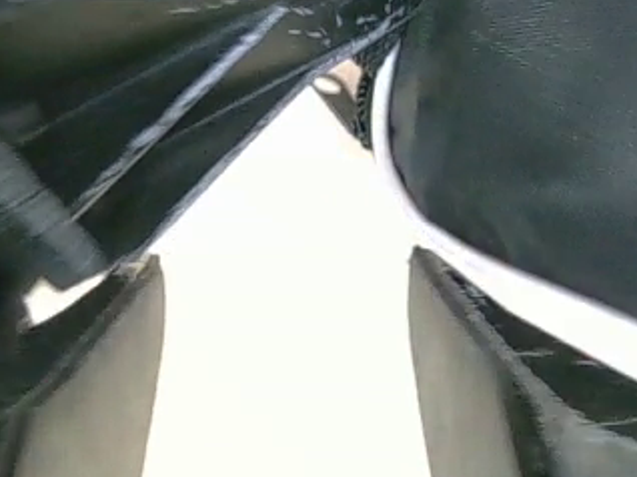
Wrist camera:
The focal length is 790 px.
How far away from the viewer does the spot at pixel [281, 423] sit (cm)? Reply in plain English.
In camera coordinates, the spot at pixel [281, 423] has a depth of 23.3 cm.
Check whether the distance from the camera to the spot at pixel [291, 241] is below 9 cm. (yes/no)
No
At what distance from the camera does the spot at pixel [79, 253] appear (cm)? Reply in plain English.
The camera depth at the spot at pixel [79, 253] is 11.9 cm.
